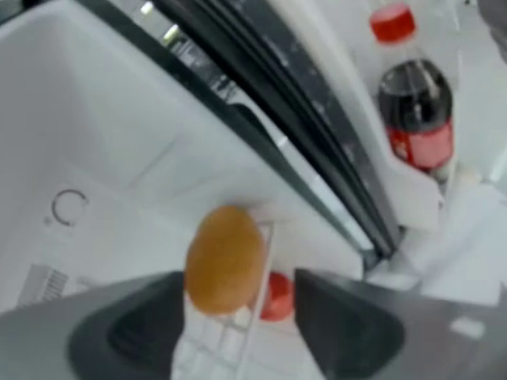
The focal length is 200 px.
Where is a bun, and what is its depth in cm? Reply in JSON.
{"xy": [224, 258], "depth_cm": 13.8}
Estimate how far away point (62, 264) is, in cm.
17.5
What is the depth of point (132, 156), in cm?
16.1
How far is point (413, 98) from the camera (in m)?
0.105
